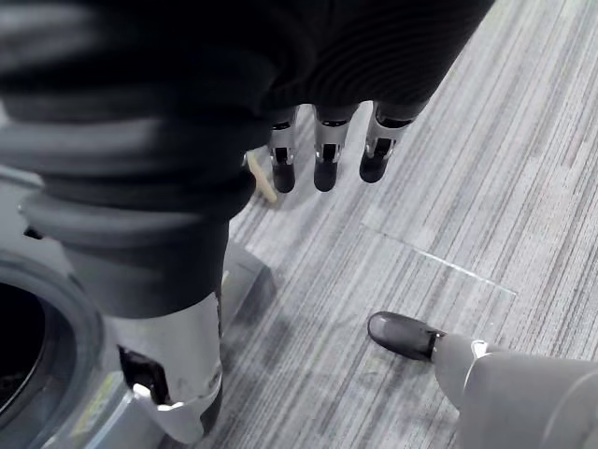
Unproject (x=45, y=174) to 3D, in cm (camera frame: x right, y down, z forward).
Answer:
(-3.8, -0.9, 4.3)

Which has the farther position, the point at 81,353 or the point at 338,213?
the point at 338,213

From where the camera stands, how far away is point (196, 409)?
6.8 cm

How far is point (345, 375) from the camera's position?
0.543 m

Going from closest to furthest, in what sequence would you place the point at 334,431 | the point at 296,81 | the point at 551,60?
the point at 296,81, the point at 334,431, the point at 551,60

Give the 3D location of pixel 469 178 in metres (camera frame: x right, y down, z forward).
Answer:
(0.383, -0.123, 0.607)

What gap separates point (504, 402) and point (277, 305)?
450 mm

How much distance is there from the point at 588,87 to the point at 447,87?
29.2 cm

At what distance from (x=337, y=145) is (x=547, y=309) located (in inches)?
23.03

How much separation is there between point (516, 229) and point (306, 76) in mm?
661

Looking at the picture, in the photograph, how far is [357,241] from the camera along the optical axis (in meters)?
0.619

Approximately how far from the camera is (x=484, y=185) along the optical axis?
1.950 feet

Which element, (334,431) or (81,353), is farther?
(334,431)

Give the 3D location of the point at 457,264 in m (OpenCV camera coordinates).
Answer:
(0.329, 0.057, 0.560)

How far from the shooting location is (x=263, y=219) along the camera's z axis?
2.277 feet

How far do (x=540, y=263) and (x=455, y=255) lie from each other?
0.145 m

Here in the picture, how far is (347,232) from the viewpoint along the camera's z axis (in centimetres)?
63.1

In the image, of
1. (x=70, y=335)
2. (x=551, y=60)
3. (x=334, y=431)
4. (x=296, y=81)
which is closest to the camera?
(x=296, y=81)

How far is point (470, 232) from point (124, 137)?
65.7cm

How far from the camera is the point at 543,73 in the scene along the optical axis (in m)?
0.642

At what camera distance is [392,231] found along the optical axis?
607mm

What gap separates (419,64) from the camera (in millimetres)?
68
